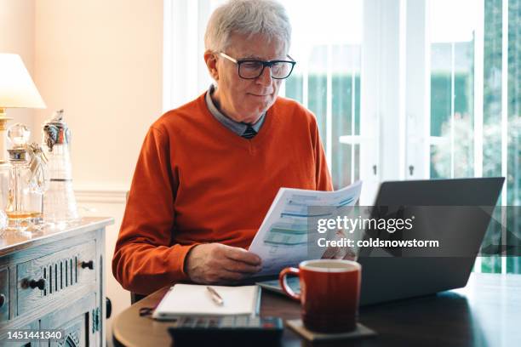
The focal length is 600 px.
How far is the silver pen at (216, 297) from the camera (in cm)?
92.4
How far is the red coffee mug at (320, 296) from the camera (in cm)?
79.0
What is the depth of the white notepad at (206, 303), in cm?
91.5
